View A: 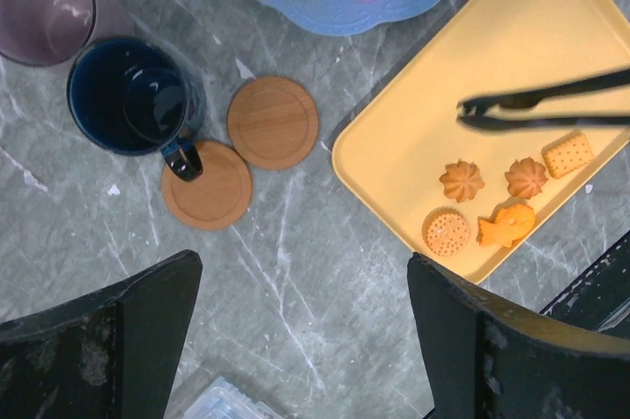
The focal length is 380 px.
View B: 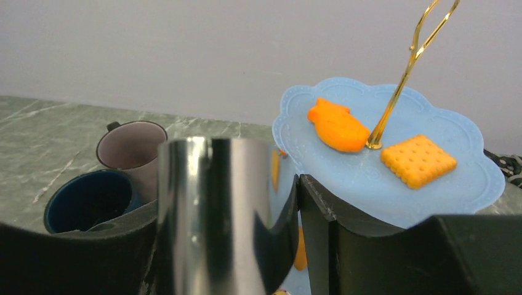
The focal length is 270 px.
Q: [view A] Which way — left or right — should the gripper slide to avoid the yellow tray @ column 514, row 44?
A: Left.
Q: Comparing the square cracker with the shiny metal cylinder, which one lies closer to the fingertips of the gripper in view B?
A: The shiny metal cylinder.
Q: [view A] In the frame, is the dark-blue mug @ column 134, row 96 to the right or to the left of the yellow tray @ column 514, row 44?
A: Left.
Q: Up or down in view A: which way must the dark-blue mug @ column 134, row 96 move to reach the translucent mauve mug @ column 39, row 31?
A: Up.
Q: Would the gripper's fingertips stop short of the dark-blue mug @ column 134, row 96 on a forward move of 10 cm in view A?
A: Yes.
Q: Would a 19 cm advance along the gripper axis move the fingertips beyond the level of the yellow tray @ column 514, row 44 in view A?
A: No.
